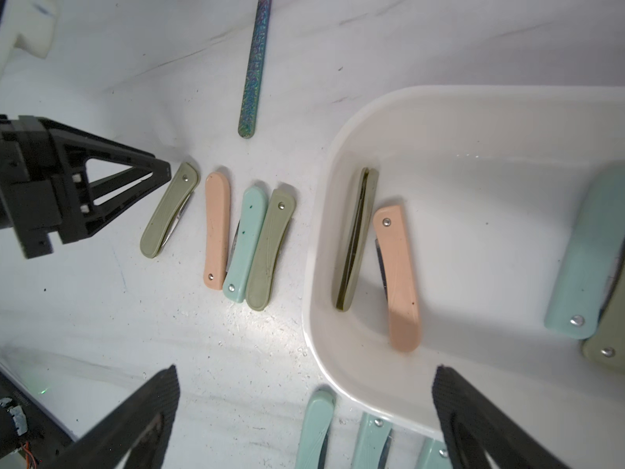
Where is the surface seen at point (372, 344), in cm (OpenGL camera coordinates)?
(4.4, -7.7, -19.9)

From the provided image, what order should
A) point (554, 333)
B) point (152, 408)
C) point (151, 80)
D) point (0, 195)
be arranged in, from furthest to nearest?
point (151, 80) → point (554, 333) → point (0, 195) → point (152, 408)

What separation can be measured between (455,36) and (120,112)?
0.31m

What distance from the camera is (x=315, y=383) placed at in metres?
0.23

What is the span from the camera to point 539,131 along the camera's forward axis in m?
0.14

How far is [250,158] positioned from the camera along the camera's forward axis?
230mm

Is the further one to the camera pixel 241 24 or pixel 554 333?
pixel 241 24

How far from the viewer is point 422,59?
0.19 meters

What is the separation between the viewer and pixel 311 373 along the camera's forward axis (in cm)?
22.8

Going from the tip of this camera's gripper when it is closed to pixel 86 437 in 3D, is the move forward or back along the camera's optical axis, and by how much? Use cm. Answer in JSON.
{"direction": "back", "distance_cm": 3.1}

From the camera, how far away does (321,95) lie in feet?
0.69

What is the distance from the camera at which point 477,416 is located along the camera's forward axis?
7.3cm

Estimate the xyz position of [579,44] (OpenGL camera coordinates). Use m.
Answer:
(0.163, 0.108, -0.165)

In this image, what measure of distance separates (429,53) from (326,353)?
20.2cm

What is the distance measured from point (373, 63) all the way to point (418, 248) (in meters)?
0.13

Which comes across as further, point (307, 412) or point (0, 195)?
point (307, 412)

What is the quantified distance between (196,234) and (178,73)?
0.14 meters

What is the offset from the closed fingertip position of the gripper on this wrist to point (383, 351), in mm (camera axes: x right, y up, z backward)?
(54, -29, -99)

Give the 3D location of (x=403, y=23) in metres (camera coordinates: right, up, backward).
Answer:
(0.065, 0.141, -0.190)

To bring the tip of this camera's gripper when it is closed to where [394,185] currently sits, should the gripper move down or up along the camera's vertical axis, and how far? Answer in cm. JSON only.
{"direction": "up", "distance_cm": 8.5}

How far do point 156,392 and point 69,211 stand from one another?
0.16m

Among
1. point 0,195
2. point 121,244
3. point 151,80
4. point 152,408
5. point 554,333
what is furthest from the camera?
point 121,244

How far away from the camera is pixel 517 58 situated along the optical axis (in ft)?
0.57

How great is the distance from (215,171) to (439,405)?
0.747 feet

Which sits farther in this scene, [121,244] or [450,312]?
[121,244]

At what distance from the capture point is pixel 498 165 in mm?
178

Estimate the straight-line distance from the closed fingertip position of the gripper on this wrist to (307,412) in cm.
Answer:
15.7
